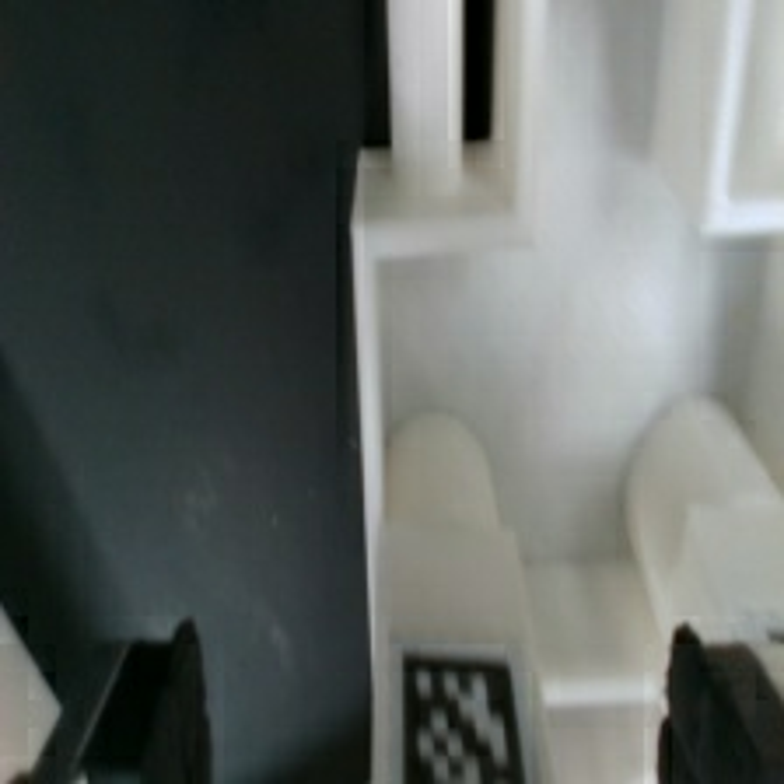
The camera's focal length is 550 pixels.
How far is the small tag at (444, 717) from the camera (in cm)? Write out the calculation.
Real span: about 2.0 cm
Endpoints: (404, 717), (516, 717)
Span in pixels = 516 - 404 = 112 px
Distance from the camera = focal length * real span / span in pixels = 550 * 2.0 / 112 = 9.8 cm
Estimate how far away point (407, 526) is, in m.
0.123
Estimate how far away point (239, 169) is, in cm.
13.1
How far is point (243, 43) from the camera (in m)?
0.123
